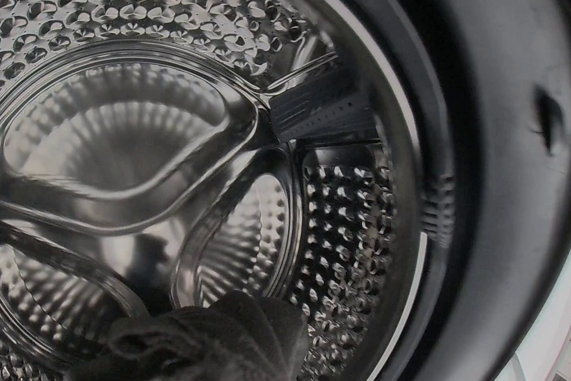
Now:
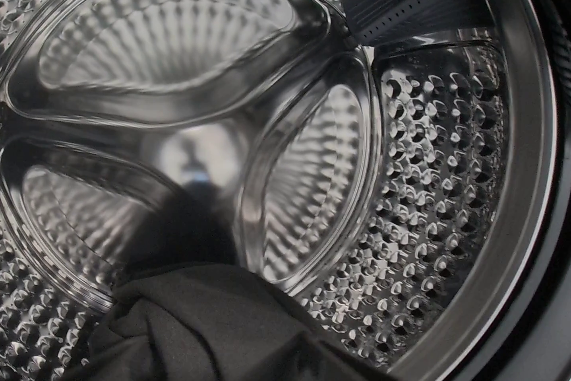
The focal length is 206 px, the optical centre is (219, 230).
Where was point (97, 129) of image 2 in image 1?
[54, 223]
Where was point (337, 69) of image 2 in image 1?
[262, 160]
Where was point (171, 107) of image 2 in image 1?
[116, 211]
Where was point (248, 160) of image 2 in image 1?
[180, 252]
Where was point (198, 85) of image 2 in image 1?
[138, 191]
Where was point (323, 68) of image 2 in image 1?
[251, 161]
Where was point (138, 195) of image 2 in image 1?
[91, 278]
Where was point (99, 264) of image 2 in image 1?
[58, 329]
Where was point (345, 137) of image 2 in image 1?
[270, 216]
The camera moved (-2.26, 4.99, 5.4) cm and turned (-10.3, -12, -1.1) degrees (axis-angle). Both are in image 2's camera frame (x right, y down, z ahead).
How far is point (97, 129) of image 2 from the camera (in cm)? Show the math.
In image 1: (54, 223)
Lens distortion: too large to triangulate
Estimated depth ≈ 17.0 cm
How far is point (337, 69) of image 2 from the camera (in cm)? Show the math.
In image 1: (262, 160)
Lens distortion: too large to triangulate
Estimated depth ≈ 19.2 cm
